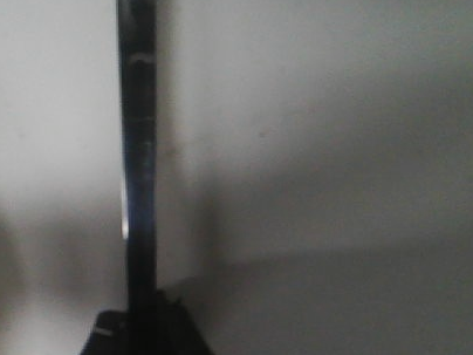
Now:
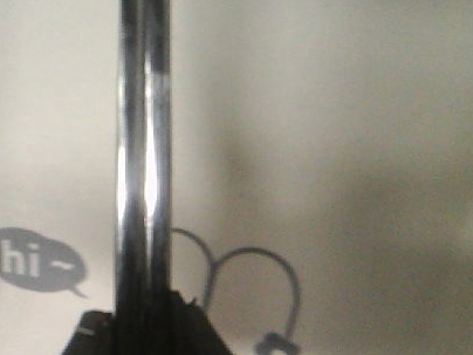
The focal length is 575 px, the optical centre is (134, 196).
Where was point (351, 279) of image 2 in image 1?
out of view
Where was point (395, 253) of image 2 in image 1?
out of view
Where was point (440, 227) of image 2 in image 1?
out of view
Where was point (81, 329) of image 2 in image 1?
on the gripper
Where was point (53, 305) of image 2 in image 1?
out of view
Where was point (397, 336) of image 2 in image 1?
out of view
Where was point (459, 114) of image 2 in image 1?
out of view
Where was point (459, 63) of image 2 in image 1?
out of view
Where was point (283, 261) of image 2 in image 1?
out of view
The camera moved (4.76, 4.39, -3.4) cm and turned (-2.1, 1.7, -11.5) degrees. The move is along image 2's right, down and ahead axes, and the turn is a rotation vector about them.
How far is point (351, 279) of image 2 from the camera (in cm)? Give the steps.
Same point in image 1: out of view, so can't triangulate
Estimated depth: about 14.4 cm
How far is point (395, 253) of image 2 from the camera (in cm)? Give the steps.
Same point in image 1: out of view, so can't triangulate
Estimated depth: about 14.1 cm
